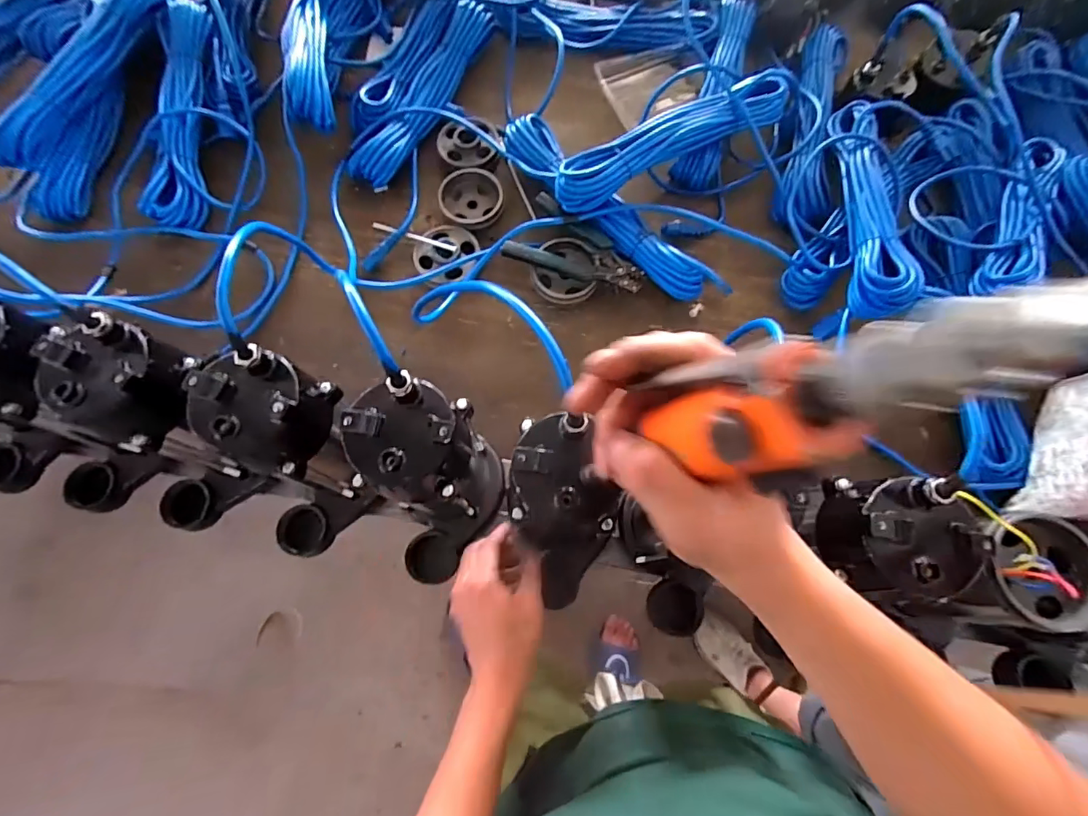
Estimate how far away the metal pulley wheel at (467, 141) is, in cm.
73.3
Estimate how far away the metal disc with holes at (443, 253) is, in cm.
67.1
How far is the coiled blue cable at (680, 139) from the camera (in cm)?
68.0
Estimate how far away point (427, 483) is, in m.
0.422
